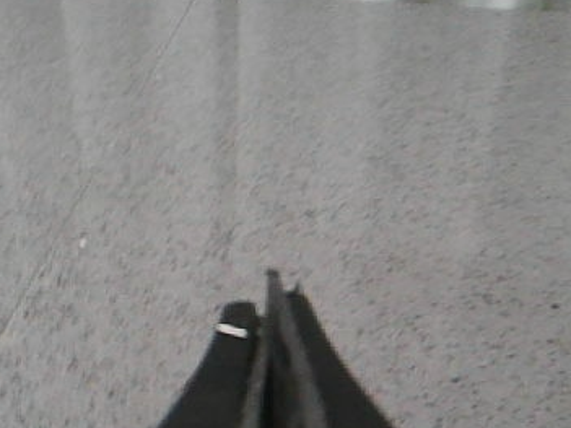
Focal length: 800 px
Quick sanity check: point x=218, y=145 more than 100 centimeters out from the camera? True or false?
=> False
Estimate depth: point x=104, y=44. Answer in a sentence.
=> Point x=104, y=44 lies at roughly 60.2 centimeters from the camera.
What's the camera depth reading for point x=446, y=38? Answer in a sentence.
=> In this image, the depth of point x=446, y=38 is roughly 65.1 centimeters.
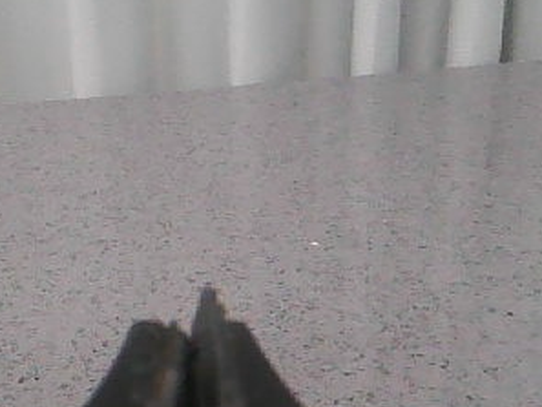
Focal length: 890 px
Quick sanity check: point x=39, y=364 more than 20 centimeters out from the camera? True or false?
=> True
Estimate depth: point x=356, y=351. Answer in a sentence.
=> Point x=356, y=351 lies at roughly 43.2 centimeters from the camera.
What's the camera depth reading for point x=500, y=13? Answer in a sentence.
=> In this image, the depth of point x=500, y=13 is roughly 79.8 centimeters.
